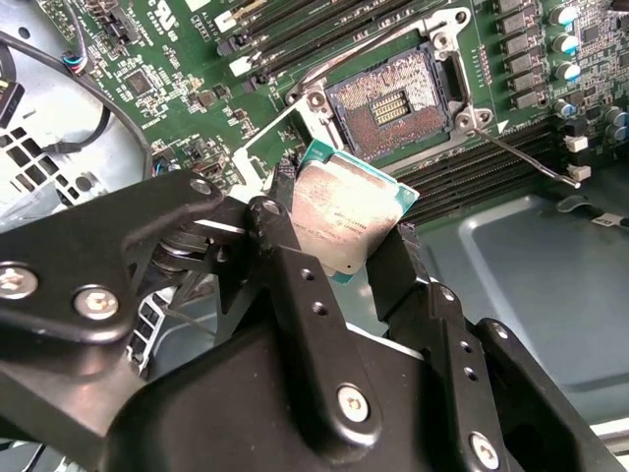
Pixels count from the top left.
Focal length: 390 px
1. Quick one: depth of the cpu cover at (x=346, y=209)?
145 millimetres
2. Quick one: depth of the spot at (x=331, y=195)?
143 millimetres
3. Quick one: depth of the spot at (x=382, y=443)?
65 millimetres
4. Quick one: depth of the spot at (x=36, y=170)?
234 millimetres
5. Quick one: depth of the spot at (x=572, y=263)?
205 millimetres
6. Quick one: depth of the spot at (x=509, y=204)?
254 millimetres
